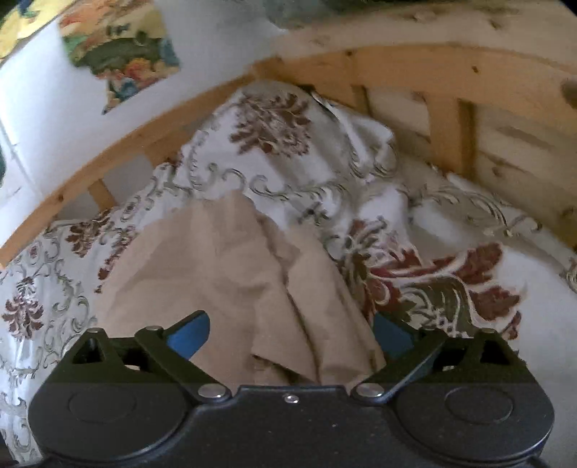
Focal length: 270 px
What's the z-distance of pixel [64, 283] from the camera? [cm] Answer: 45.7 centimeters
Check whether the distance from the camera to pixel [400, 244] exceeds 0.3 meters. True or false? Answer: false
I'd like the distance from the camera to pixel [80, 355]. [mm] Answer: 60 millimeters
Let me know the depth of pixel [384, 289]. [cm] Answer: 16.8 centimeters
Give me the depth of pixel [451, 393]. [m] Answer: 0.049 meters
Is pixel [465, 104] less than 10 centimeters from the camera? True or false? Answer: false
